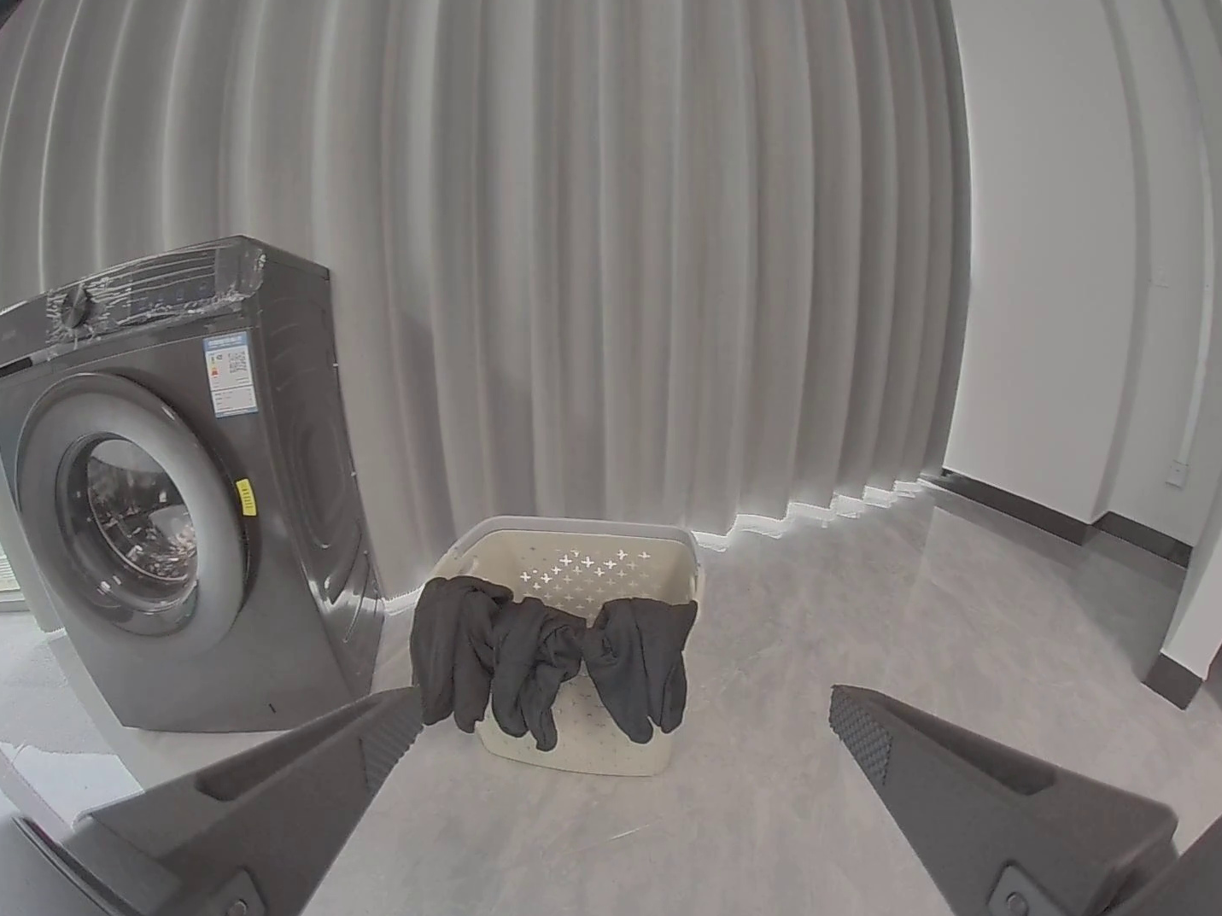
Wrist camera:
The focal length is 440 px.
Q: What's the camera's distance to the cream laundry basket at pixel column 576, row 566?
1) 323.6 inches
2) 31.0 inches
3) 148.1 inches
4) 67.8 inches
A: 2
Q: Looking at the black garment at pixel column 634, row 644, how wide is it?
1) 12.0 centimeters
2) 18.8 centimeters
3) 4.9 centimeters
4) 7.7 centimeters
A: 1
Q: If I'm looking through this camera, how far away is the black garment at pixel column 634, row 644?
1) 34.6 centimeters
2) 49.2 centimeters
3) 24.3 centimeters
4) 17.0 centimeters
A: 2
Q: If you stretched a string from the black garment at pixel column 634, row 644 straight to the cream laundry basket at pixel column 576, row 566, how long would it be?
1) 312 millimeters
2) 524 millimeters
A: 1
